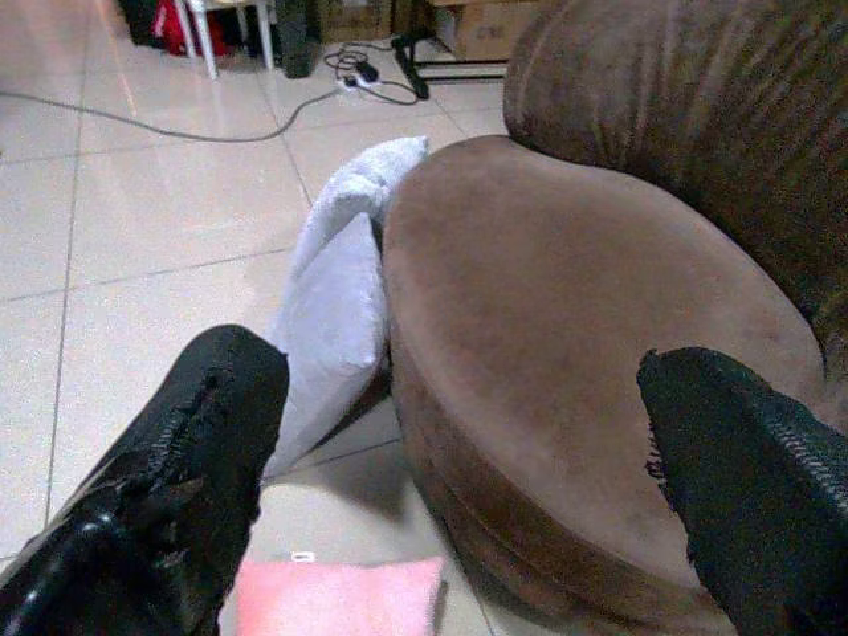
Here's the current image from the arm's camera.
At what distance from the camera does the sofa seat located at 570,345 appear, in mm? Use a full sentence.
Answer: Relative to the camera, the sofa seat located at 570,345 sits at a depth of 580 millimetres.
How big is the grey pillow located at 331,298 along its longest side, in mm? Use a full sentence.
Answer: Measured along its longest side, the grey pillow located at 331,298 is about 323 millimetres.
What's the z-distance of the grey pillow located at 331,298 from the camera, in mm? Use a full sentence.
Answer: The grey pillow located at 331,298 is at a depth of 706 millimetres.
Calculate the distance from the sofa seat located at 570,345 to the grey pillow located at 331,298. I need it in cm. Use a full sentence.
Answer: The distance of the sofa seat located at 570,345 from the grey pillow located at 331,298 is about 31.0 centimetres.
